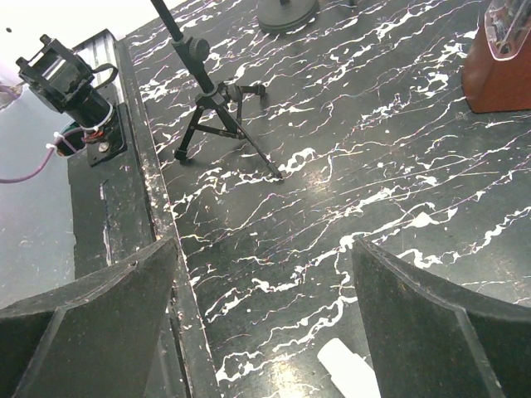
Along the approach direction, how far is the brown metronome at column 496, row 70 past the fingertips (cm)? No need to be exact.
23 cm ahead.
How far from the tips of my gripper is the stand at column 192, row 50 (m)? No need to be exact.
Something like 0.25 m.
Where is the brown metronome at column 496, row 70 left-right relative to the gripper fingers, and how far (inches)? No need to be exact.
Approximately 9 in right.
